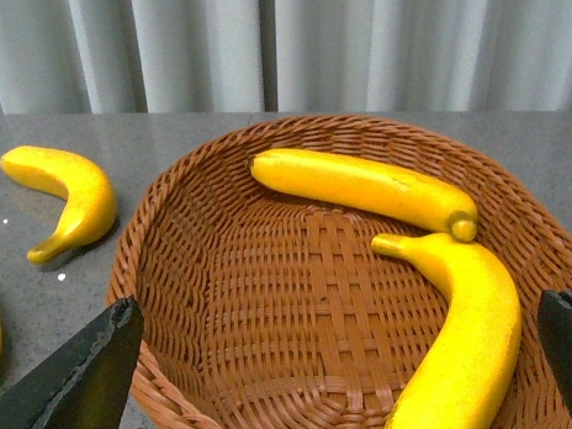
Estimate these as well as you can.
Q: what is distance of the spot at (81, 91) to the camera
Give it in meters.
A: Its depth is about 0.671 meters.
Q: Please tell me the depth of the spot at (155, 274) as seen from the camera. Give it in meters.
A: The spot at (155, 274) sits about 0.283 meters away.
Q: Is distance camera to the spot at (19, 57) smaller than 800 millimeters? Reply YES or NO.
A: YES
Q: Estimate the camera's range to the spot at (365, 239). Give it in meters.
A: It's roughly 0.371 meters from the lens.
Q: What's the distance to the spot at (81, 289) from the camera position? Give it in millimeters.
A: Looks like 346 millimeters.
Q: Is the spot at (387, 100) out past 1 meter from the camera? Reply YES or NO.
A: NO
